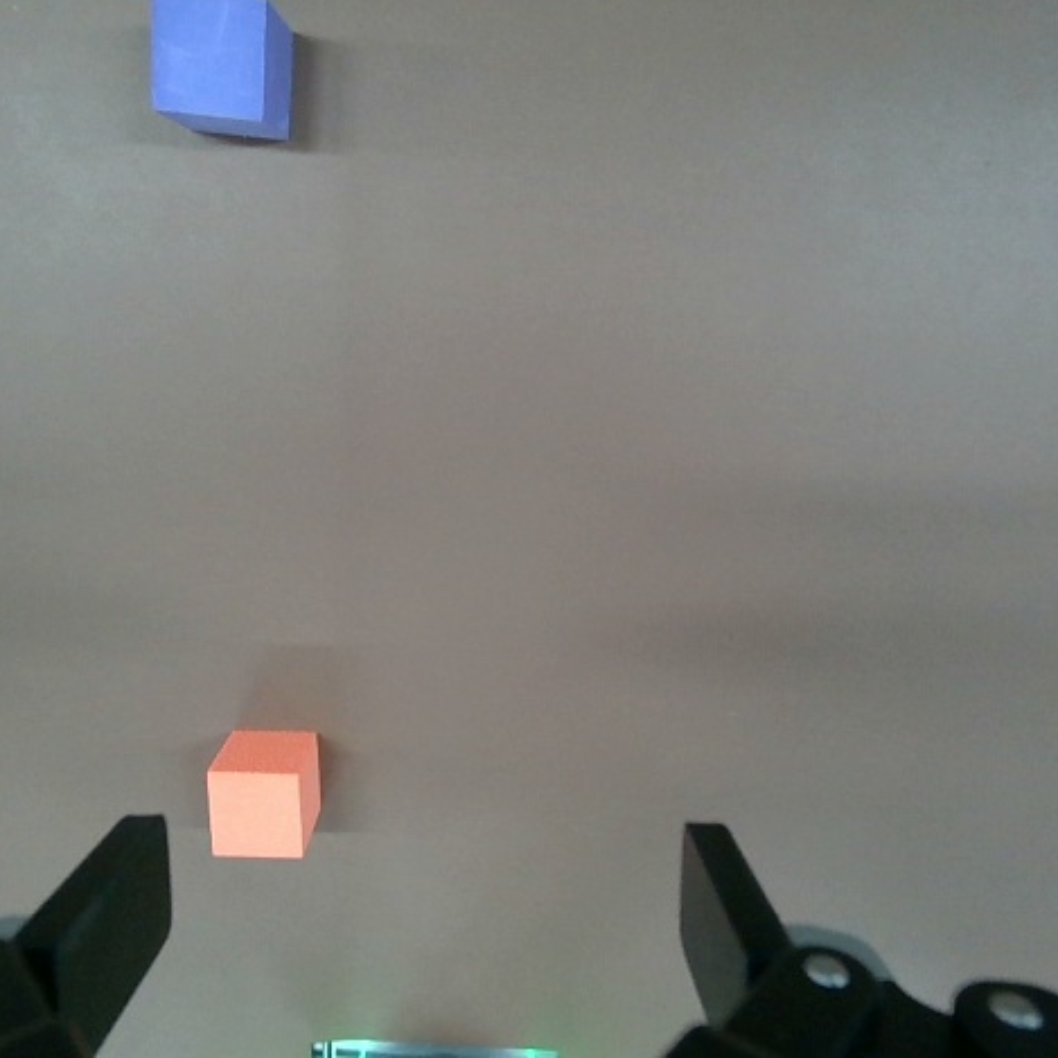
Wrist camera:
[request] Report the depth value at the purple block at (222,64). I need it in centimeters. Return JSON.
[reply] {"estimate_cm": 45.7}
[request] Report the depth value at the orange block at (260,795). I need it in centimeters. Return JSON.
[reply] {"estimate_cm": 56.5}
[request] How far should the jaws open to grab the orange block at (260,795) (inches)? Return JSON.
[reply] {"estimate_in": 3.0}
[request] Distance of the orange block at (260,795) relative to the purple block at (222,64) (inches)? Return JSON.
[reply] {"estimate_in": 17.0}
